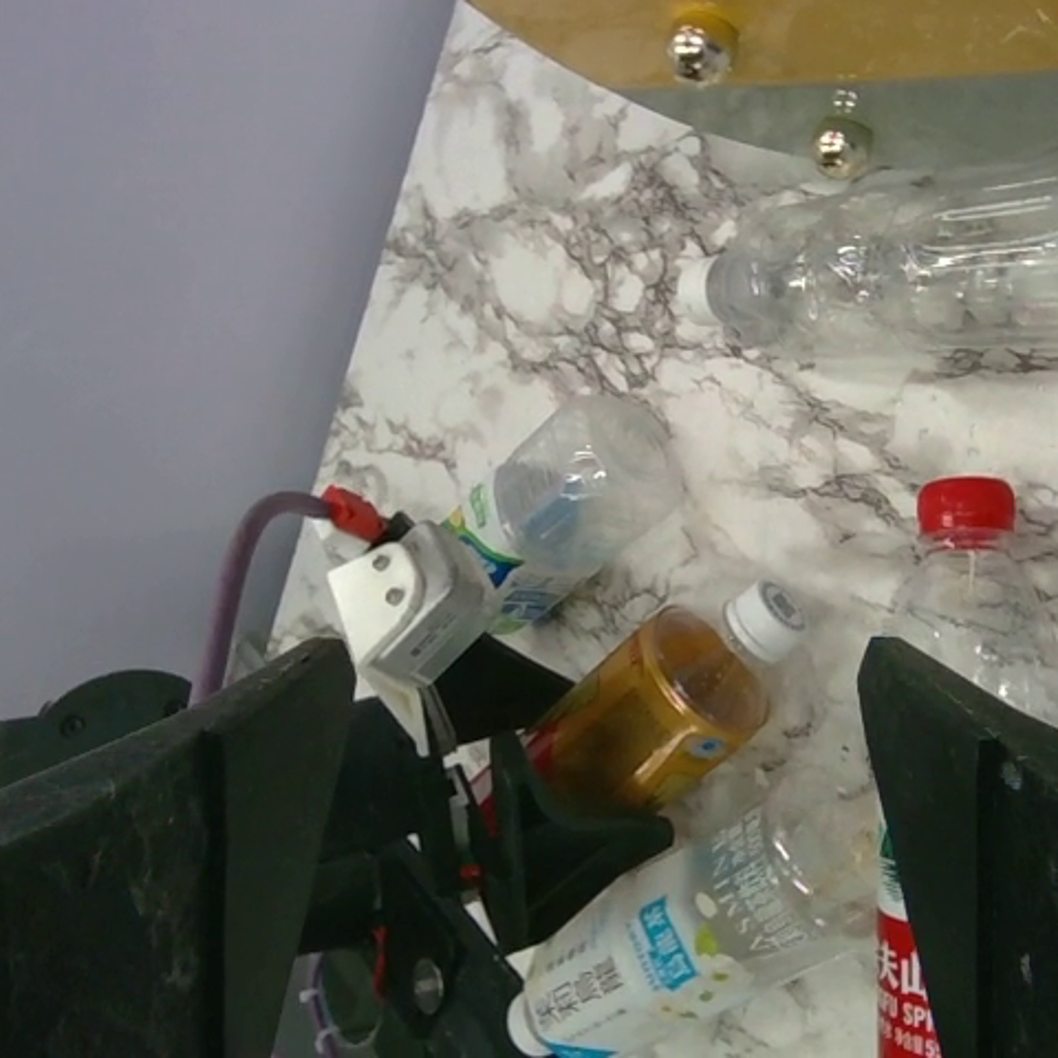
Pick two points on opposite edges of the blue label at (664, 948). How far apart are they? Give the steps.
Actual size ≈ 3.1 cm
Opposite edges: (646, 903), (679, 985)
Size in pixels = √((679 - 646)² + (985 - 903)²) = 88 px
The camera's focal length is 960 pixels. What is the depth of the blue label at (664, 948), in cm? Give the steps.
Depth = focal length × actual size / size in pixels = 960 × 3.1 / 88 = 33.8 cm
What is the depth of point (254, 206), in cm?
69.7
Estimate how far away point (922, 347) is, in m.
0.39
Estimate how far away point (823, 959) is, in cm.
35.3
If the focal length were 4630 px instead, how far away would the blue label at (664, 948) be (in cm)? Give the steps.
Depth = focal length × actual size / size in pixels = 4630 × 3.1 / 88 = 163.1 cm
